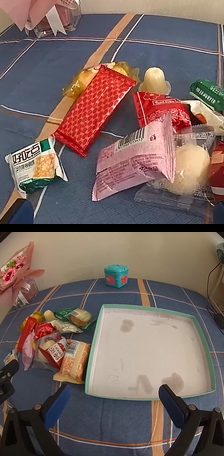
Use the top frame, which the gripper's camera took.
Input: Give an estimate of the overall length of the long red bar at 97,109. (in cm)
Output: My estimate is 11.8 centimeters.
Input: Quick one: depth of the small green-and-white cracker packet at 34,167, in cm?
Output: About 23.4 centimeters.
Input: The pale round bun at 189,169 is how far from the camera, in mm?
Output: Looks like 193 millimeters.
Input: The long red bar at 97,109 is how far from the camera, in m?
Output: 0.271 meters or so.
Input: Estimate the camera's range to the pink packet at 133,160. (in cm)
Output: 18.8 centimeters or so.
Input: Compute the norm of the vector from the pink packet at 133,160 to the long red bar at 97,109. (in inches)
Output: Close to 4.3 inches.
